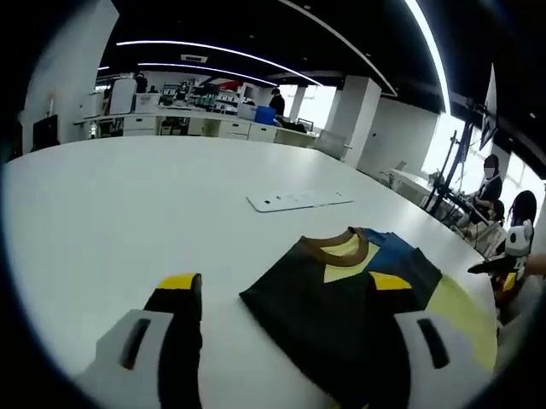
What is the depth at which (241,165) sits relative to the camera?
48.3cm

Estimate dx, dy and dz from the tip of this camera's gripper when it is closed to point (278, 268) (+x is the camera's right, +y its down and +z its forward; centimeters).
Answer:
(0.0, 2.3, 6.1)

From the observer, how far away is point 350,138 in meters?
3.81

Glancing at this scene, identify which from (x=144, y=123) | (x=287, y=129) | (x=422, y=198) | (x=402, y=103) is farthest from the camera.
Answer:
(x=402, y=103)

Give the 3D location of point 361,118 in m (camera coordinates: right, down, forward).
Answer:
(1.892, -1.940, 3.648)

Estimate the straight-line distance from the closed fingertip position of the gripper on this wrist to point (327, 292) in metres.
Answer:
0.09

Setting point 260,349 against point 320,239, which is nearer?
point 260,349

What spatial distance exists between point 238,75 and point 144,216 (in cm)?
683.2

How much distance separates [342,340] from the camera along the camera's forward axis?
0.377ft

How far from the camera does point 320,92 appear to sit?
502.7 centimetres

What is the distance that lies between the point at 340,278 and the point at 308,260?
47 mm

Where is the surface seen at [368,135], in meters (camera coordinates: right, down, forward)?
(2.479, -1.837, 4.433)

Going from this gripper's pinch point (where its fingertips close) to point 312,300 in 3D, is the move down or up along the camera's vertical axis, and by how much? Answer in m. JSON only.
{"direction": "down", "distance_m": 0.049}

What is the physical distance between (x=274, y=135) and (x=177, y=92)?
3.73 meters

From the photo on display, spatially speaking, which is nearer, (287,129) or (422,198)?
(422,198)

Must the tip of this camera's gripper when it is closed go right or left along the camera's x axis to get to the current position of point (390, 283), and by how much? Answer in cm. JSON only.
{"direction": "right", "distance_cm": 6.6}

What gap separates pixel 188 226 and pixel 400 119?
5277 mm

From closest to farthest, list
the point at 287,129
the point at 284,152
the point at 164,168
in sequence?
1. the point at 164,168
2. the point at 284,152
3. the point at 287,129

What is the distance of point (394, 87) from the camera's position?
128.41 inches

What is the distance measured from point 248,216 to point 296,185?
8.06 inches

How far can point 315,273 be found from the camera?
196 mm

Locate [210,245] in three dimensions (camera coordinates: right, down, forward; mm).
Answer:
(-84, 54, 198)

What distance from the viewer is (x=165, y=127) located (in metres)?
3.24

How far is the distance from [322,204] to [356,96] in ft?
14.31

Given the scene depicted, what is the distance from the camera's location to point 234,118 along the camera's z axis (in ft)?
7.40

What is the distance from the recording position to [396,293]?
0.07 m
